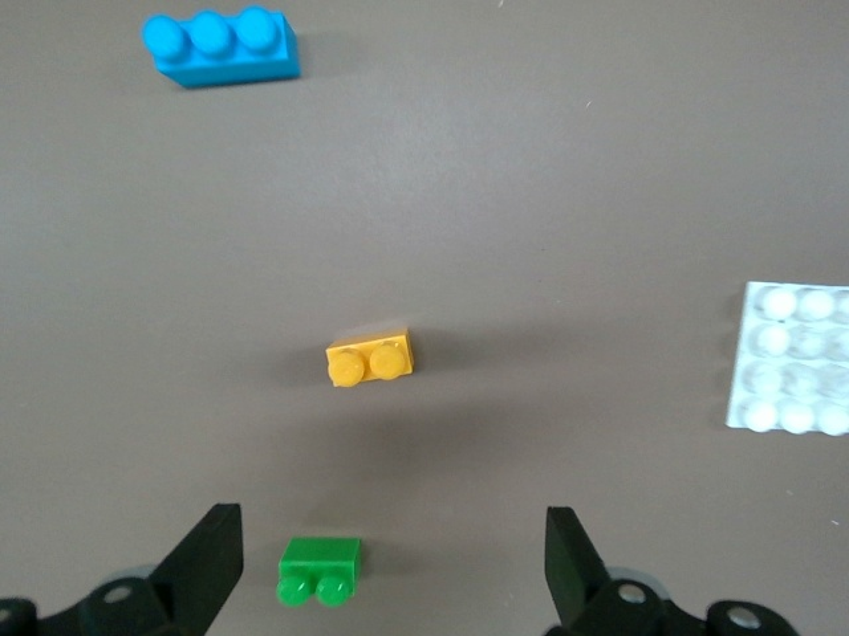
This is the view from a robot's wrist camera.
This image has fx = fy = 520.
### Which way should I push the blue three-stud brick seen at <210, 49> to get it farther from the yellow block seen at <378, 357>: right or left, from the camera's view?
left

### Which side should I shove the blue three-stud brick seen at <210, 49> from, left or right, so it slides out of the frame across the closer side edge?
right

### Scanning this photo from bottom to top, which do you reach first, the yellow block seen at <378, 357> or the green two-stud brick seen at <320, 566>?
the green two-stud brick

